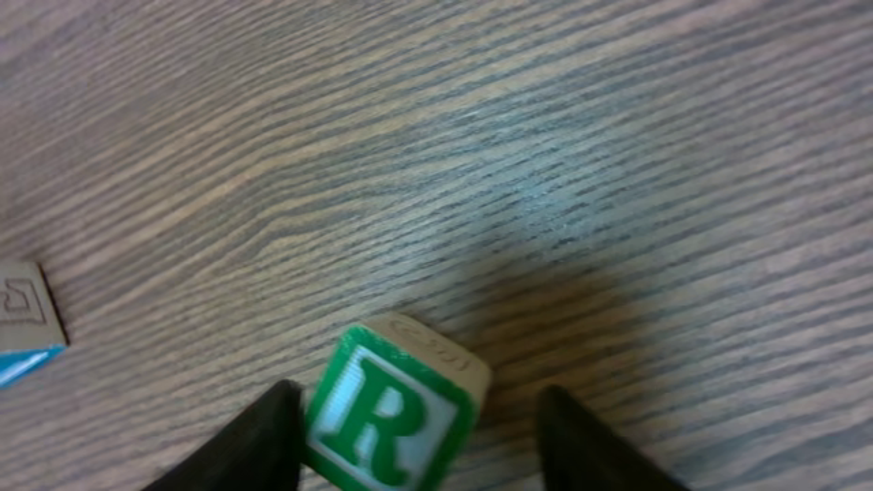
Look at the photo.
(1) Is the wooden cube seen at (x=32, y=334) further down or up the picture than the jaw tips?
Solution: Up
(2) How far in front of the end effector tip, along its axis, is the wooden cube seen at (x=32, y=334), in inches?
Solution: 1.3 in
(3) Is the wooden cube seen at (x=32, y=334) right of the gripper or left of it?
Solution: Left
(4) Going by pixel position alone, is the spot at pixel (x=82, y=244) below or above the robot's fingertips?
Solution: Above
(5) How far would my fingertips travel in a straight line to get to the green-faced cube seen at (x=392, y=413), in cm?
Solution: 1.4 cm
